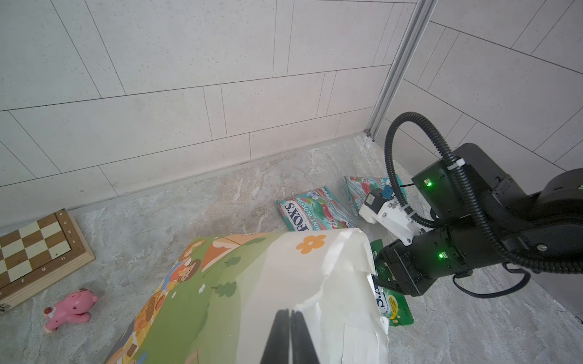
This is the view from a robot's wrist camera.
Prompt: How much distance lies between point x=161, y=251 and point x=245, y=87, point to point in meters? Reply in plain English.
Response: ~0.369 metres

Prompt: distance from camera to point x=170, y=176 in meters? Reply in plain English.
Response: About 0.534 metres from the camera.

Prompt: What distance separates point x=250, y=52 from the camera in meters? Reply in plain English.
Response: Around 0.460 metres.

Prompt: How much is the distance from point x=356, y=132 to point x=250, y=52 in meters? Reply in plain English.
Response: Somewhere around 0.474 metres.

Prompt: What's the range from the camera to point x=245, y=87 in meters? Reply in plain English.
Response: I'd estimate 0.498 metres.

